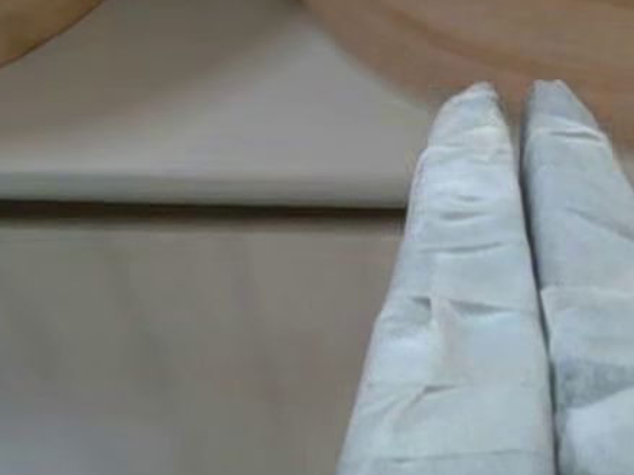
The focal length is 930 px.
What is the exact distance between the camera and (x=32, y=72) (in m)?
0.34

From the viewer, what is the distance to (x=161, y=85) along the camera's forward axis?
337mm

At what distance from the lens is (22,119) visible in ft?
1.10

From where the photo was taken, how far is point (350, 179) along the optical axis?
0.31 meters

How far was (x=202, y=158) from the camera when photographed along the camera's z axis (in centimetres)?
32.1

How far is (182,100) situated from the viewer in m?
0.33
